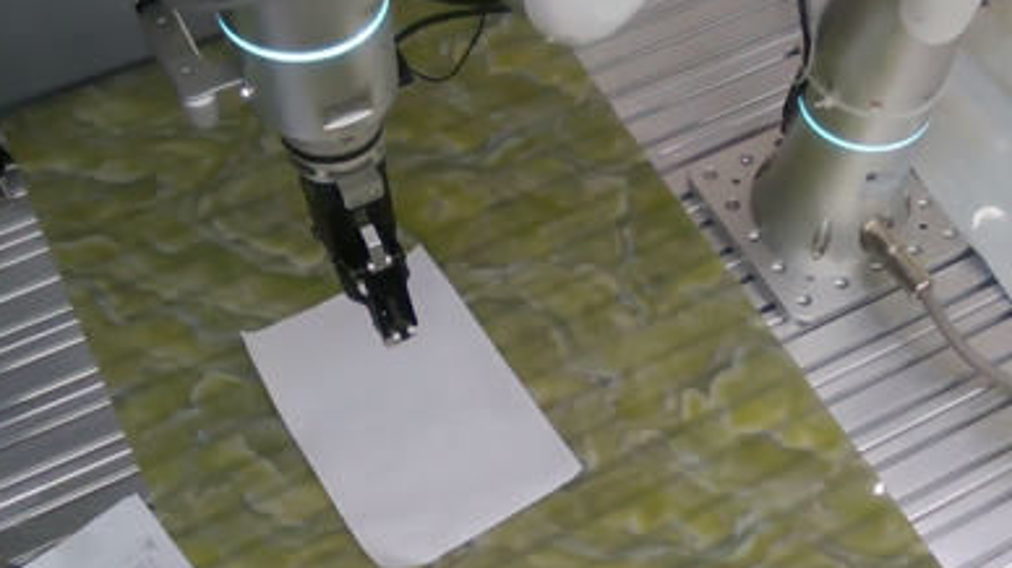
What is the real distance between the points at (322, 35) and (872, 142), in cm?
57.7
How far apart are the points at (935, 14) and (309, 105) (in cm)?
51.3
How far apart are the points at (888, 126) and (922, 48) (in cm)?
9.2
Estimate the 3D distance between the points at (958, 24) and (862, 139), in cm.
13.4
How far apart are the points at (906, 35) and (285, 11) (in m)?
0.536
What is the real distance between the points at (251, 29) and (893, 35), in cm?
54.1
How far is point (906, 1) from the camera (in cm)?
93.6
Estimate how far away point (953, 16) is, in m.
0.963
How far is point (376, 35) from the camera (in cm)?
72.5
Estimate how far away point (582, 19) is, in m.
0.649
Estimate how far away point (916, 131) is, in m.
1.092
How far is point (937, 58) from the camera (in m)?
1.006
